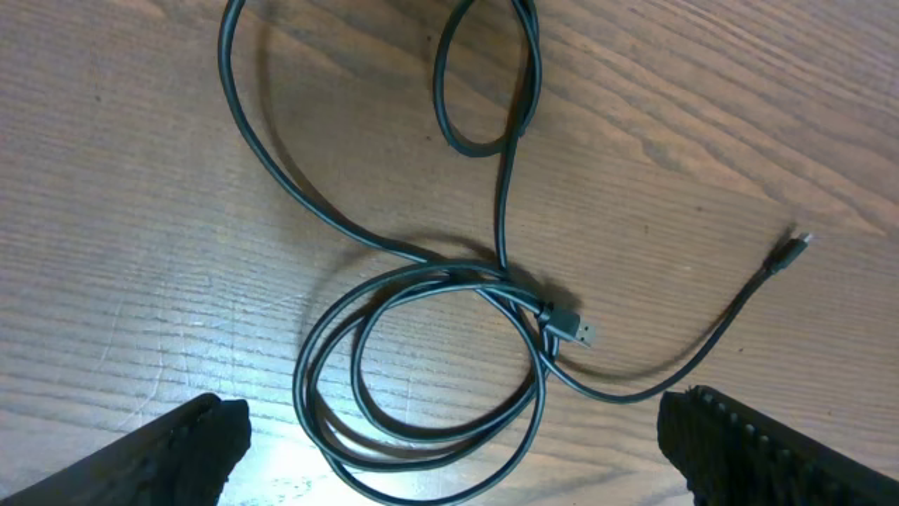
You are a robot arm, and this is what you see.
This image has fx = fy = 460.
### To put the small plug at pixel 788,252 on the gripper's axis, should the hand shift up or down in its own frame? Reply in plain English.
In the gripper frame, the vertical direction toward the small plug at pixel 788,252 is down.

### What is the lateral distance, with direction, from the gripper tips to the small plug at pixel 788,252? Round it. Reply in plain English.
Centering the tool tip on the small plug at pixel 788,252 calls for a sideways translation of 8 inches to the right.

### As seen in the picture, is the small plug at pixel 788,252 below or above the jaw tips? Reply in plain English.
The small plug at pixel 788,252 appears above the jaw tips in the picture.

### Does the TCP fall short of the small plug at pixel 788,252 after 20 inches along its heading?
nope

